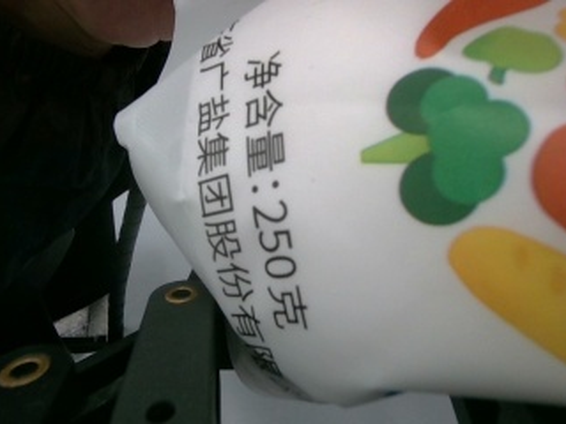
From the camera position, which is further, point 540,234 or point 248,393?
point 248,393

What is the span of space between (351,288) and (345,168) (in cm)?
2.0

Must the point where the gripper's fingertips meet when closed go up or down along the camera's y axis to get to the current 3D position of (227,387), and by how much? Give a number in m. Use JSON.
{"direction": "down", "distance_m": 0.085}

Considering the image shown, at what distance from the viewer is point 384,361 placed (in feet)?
0.21

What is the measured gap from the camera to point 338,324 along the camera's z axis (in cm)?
6.5

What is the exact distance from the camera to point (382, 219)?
0.197 feet

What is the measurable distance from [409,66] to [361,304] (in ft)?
0.13

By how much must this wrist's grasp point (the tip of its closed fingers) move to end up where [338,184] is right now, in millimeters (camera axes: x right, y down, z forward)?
(-1, -11, -50)

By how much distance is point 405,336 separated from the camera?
6.1cm

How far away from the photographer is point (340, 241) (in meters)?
0.06

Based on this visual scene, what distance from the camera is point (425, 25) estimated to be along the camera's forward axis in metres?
0.06

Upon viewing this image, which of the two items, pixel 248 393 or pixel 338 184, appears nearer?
pixel 338 184

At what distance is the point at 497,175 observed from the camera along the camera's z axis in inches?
2.10

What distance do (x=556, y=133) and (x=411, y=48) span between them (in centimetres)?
2.4

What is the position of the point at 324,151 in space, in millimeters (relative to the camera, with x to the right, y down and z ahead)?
(7, -10, 63)

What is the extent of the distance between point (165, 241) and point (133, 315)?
6.9cm

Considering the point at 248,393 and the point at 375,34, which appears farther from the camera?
the point at 248,393

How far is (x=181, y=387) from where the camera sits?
61 millimetres

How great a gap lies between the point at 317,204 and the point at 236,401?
0.16 meters

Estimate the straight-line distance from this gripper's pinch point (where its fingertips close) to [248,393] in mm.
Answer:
120

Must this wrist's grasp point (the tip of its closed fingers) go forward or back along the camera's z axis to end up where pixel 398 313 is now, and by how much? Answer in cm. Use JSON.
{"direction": "back", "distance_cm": 5.2}

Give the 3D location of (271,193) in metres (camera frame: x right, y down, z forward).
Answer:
(-0.002, -0.003, 0.066)

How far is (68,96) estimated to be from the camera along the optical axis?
0.13 meters

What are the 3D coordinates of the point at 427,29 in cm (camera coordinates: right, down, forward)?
(2.3, -2.9, 6.0)
